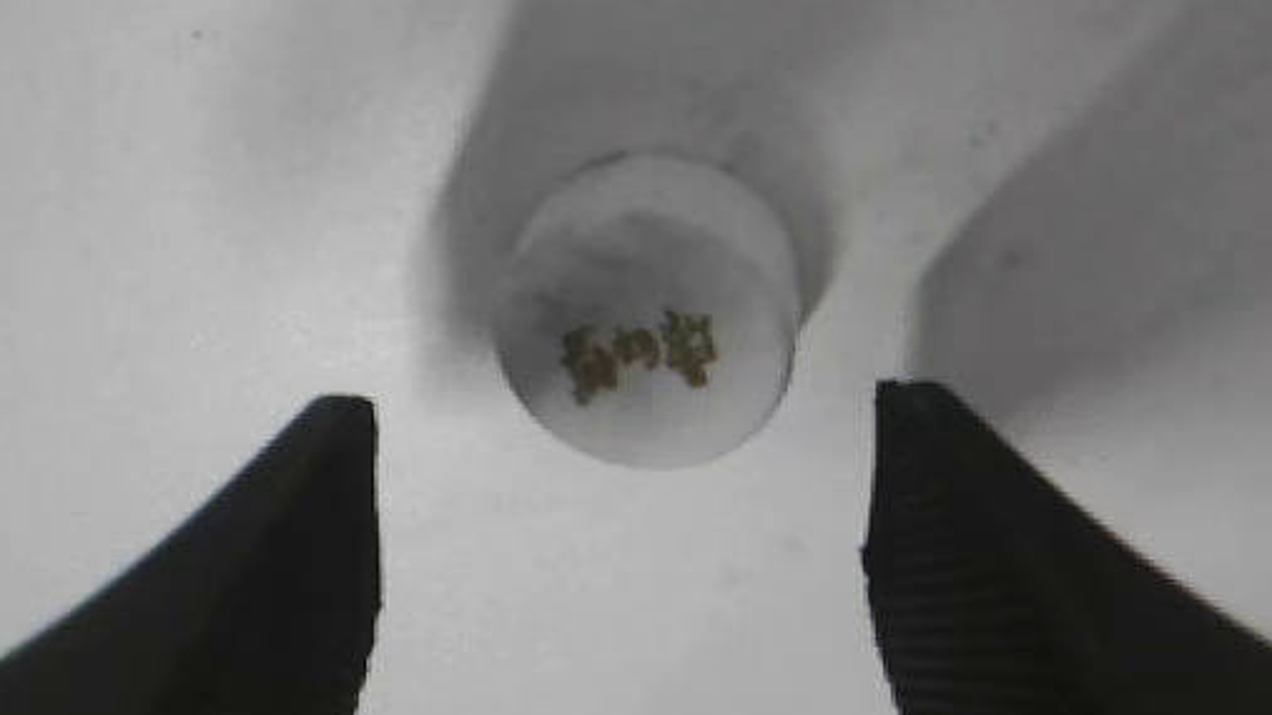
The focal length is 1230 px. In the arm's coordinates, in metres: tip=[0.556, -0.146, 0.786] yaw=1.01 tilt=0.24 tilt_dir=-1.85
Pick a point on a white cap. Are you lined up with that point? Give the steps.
White cap: pixel (648, 312)
Where the gripper would land: (641, 436)
Offset right in the image ≈ 0.002 m
Offset up in the image ≈ 0.023 m
Image right, in the arm's axes = (cos(yaw), sin(yaw)) = (cos(1.01), sin(1.01)) = (0.532, 0.847)
Image up, in the arm's axes = (-sin(yaw), cos(yaw)) = (-0.847, 0.532)
Move = offset right × image right + offset up × image up = 0.002 × (0.532, 0.847) + 0.023 × (-0.847, 0.532) = (-0.018, 0.014) m
Goal = tip + move = (0.556, -0.146) + (-0.018, 0.014) = (0.538, -0.132) m
Distance to move = √((-0.018)² + 0.014²) = 0.023 m
Lined up (within 0.02 m)? 0.023 ≥ 0.02, so no
